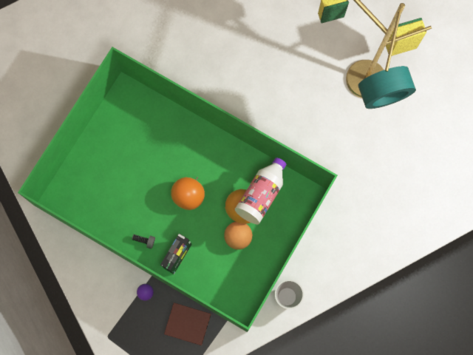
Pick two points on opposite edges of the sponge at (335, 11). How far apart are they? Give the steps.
Actual size: about 6.0 cm
Edges: (318, 11), (345, 11)
Apparent size = 345 - 318 = 27 px
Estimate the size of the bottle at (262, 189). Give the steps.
Actual size: about 16.0 cm
Edges: (245, 219), (281, 160)
Apparent size = sqrt((281 - 245)^2 + (219 - 160)^2) = 69 px
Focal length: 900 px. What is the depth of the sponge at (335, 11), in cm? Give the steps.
Distance from the camera = focal length * actual size / apparent size = 900 * 6.0 / 27 = 200.0 cm
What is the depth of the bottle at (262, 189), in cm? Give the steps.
Distance from the camera = focal length * actual size / apparent size = 900 * 16.0 / 69 = 208.7 cm
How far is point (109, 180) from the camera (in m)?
2.18
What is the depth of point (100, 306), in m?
2.13
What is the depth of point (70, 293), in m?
2.13
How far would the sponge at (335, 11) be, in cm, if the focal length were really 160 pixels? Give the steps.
Distance from the camera = focal length * actual size / apparent size = 160 * 6.0 / 27 = 35.6 cm
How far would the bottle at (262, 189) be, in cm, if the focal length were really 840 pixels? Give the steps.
Distance from the camera = focal length * actual size / apparent size = 840 * 16.0 / 69 = 194.8 cm
